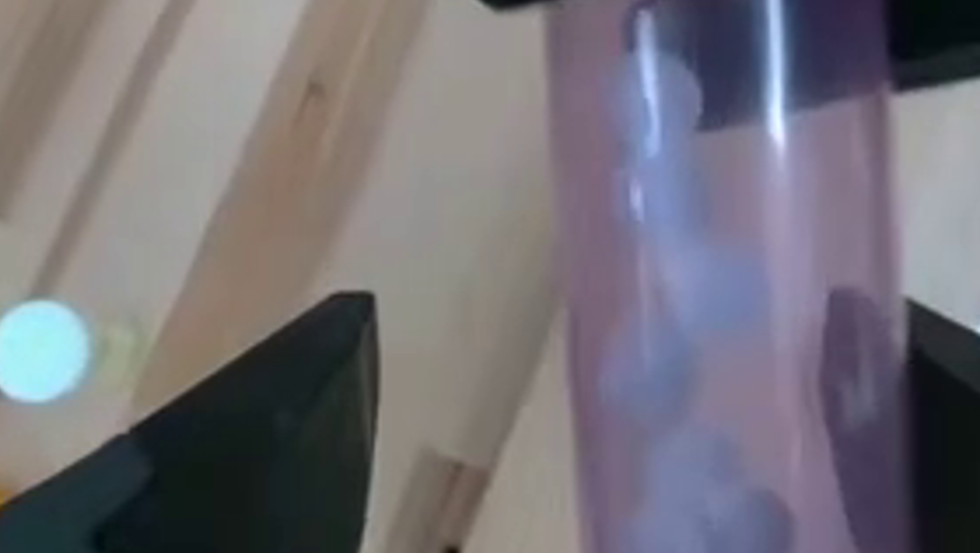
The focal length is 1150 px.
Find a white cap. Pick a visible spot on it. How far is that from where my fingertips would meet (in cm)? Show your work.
Where the fingertips would meet: at (626, 339), depth ≈ 10.9 cm
White cap: at (47, 337), depth ≈ 29.7 cm
Ahead = object depth − fingertip depth = 29.7 − 10.9 = 18.8 cm
Right of the fingertips ≈ -13.3 cm
Down from the fingertips ≈ 3.2 cm
Straight-line distance = √(ahead² + right² + down²) = √(18.8² + (-13.3)² + 3.2²) = 23.3 cm
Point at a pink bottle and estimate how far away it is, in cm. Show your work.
Location: (715, 57)
Opposite edges: (570, 335), (899, 328)
Size in pixels = √((899 − 570)² + (335 − 328)²) = 329 px
True size ≈ 2.3 cm
Depth = focal length × true size / size in pixels = 1150 × 2.3 / 329 = 8.0 cm
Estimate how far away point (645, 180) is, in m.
0.079
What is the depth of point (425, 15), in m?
0.382
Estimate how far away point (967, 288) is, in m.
0.327
